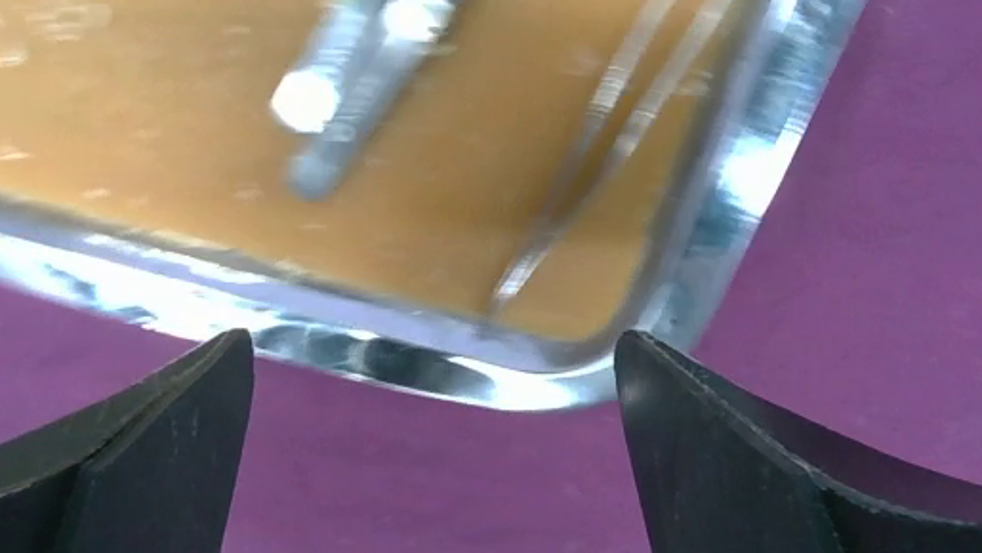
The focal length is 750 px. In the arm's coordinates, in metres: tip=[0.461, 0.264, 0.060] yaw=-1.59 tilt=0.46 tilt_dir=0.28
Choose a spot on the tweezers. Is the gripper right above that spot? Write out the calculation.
Tweezers: at (368, 71)
Spot straight below the gripper: (458, 265)
Error right in the image: about -0.019 m
Error up in the image: about 0.048 m
Image right, in the arm's axes = (cos(yaw), sin(yaw)) = (cos(-1.59), sin(-1.59)) = (-0.019, -1.000)
Image up, in the arm's axes = (-sin(yaw), cos(yaw)) = (1.000, -0.019)
Move = error right * image right + error up * image up = -0.019 * (-0.019, -1.000) + 0.048 * (1.000, -0.019) = (0.048, 0.018) m
Goal = tip + move = (0.461, 0.264) + (0.048, 0.018) = (0.509, 0.282) m
Distance to move = sqrt(0.048^2 + 0.018^2) = 0.051 m
Lined up (within 0.02 m)? 0.051 >= 0.02, so no
